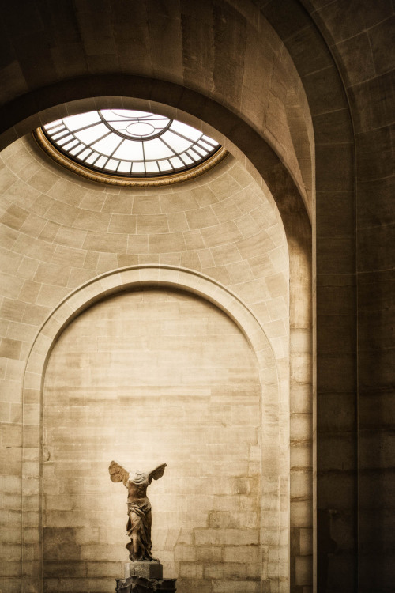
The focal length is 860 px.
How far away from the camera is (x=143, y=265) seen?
20078 millimetres

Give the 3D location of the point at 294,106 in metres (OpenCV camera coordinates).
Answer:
(1.43, -2.82, 12.78)

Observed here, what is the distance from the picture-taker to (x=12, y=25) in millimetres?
12719

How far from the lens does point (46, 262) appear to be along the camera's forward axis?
65.2 feet

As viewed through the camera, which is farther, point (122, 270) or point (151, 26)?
point (122, 270)

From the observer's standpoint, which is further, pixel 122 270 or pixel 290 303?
pixel 122 270

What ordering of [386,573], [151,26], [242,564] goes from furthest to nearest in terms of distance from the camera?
[242,564], [151,26], [386,573]

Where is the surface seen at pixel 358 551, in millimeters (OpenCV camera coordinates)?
(1669, 2645, 8953)

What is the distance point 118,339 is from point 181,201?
11.6 feet

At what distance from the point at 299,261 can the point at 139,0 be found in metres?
4.84

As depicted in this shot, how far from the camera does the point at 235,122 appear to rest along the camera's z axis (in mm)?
14453

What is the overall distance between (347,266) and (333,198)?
79 centimetres

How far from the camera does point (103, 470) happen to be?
19.5 m

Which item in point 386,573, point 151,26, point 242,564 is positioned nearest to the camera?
point 386,573

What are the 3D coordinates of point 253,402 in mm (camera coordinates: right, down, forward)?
(1283, 2396, 19594)

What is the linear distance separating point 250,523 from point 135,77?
9.94 metres

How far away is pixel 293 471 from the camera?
46.0ft

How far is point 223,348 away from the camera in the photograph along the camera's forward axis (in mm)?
20000

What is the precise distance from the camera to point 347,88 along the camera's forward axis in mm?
9977

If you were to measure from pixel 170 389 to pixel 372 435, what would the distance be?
1103cm

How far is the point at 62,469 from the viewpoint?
19453mm

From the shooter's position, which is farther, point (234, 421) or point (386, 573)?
point (234, 421)

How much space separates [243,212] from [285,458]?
5554 millimetres
